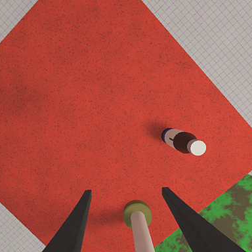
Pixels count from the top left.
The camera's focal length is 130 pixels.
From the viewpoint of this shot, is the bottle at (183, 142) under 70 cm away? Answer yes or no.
yes
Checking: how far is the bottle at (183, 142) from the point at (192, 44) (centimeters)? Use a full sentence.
Between the bottle at (183, 142) and the point at (192, 44), the distance is 113.2 cm.
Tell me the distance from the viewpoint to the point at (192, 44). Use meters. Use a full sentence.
The camera is separated from the point at (192, 44) by 1.118 m.
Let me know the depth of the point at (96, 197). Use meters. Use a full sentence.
The point at (96, 197) has a depth from the camera of 0.416 m.
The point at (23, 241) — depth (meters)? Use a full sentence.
The camera is separated from the point at (23, 241) by 1.155 m.
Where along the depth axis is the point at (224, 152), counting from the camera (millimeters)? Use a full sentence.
The distance from the camera to the point at (224, 152) is 436 mm.
